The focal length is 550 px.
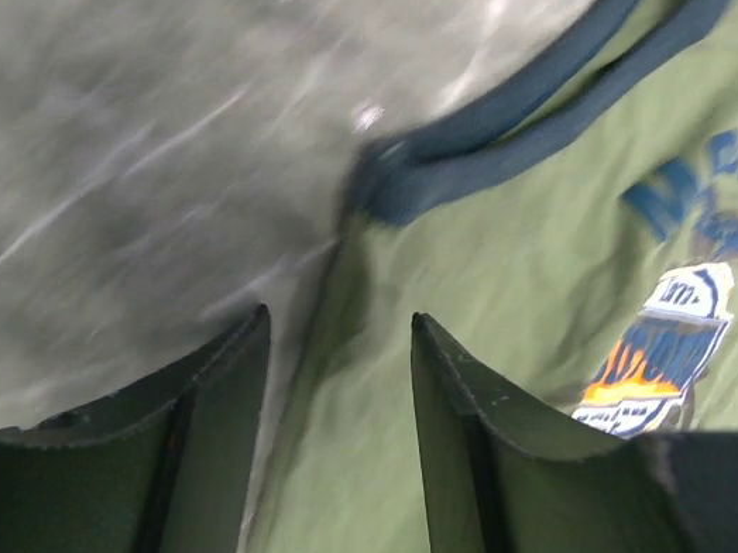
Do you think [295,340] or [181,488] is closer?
[181,488]

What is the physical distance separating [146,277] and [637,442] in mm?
116

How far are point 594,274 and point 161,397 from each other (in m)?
0.185

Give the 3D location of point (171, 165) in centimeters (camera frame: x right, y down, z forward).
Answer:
(-4.3, -2.4, 12.0)

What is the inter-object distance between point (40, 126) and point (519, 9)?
0.125m

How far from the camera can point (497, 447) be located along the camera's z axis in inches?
2.54

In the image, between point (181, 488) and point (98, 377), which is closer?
point (181, 488)

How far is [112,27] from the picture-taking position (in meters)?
0.102

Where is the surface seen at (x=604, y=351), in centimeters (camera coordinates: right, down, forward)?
(10.3, 3.3, 24.2)

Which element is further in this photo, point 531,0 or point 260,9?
point 531,0

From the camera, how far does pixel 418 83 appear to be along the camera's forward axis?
145 millimetres

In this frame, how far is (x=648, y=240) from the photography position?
0.218m

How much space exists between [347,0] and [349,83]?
1.9cm

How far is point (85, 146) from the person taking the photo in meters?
0.109

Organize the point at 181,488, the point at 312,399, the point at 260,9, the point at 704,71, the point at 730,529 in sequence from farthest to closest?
the point at 704,71
the point at 312,399
the point at 260,9
the point at 181,488
the point at 730,529

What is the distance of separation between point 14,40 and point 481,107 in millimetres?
116

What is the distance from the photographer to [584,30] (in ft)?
0.550

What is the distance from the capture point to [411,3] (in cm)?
13.4

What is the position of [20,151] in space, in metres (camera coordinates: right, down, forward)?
(-0.067, -0.024, 0.103)

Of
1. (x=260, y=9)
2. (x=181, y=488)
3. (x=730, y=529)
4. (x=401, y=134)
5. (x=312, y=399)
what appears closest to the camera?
(x=730, y=529)

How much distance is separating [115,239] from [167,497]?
6.5cm

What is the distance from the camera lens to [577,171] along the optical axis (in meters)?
0.195

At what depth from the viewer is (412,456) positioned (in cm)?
22.0
